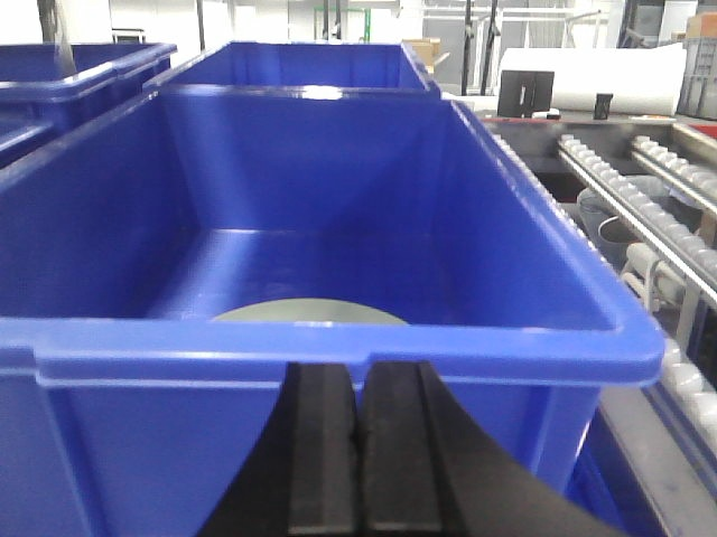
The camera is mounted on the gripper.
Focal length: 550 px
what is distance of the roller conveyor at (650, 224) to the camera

753 mm.

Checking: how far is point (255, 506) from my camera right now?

It's about 72 mm away.

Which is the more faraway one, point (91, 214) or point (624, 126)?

Point (624, 126) is deeper.

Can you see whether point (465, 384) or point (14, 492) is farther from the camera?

Point (14, 492) is further.

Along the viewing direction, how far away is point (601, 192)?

The camera is 888 mm from point (601, 192).

